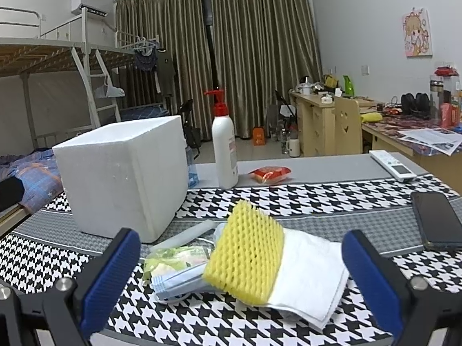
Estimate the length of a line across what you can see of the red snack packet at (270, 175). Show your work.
Actual span ≈ 8.3 cm
Endpoints: (249, 175), (287, 175)
Span in pixels = 287 - 249 = 38 px
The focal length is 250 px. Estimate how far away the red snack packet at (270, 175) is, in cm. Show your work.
Distance from the camera = focal length * actual span / span in pixels = 250 * 8.3 / 38 = 54.6 cm
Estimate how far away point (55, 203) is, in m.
0.484
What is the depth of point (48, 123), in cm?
228.6
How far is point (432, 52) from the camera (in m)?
1.020
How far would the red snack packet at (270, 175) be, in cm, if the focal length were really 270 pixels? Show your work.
Distance from the camera = focal length * actual span / span in pixels = 270 * 8.3 / 38 = 59.0 cm
